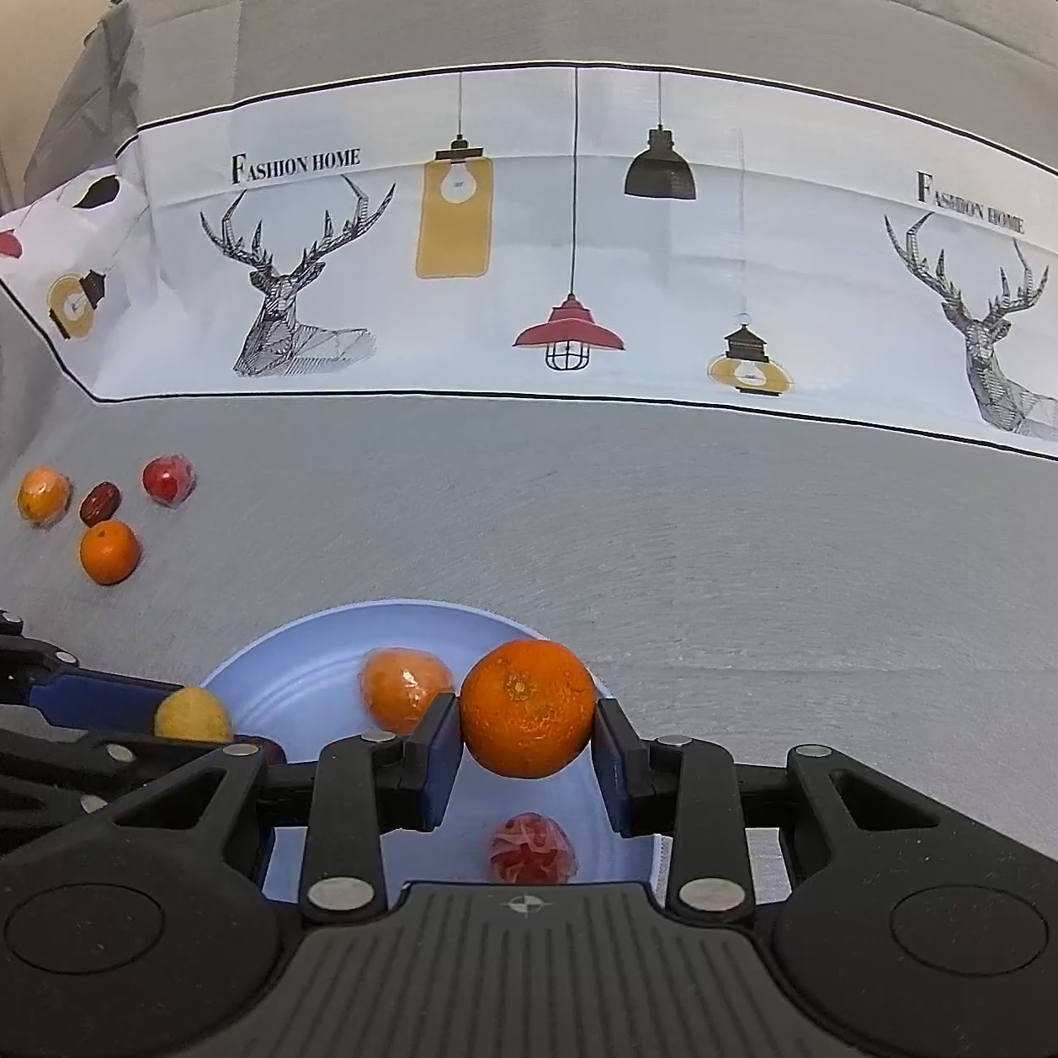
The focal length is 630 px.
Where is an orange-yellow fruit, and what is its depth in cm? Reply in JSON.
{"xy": [526, 700], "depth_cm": 13.7}
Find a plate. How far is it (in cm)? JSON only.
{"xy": [288, 689], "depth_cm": 26.3}
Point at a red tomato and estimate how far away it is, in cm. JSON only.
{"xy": [531, 848], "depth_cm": 19.4}
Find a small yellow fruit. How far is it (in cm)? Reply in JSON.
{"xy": [189, 715], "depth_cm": 16.5}
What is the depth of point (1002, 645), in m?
0.273
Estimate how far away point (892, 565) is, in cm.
31.5
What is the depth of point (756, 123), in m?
0.404
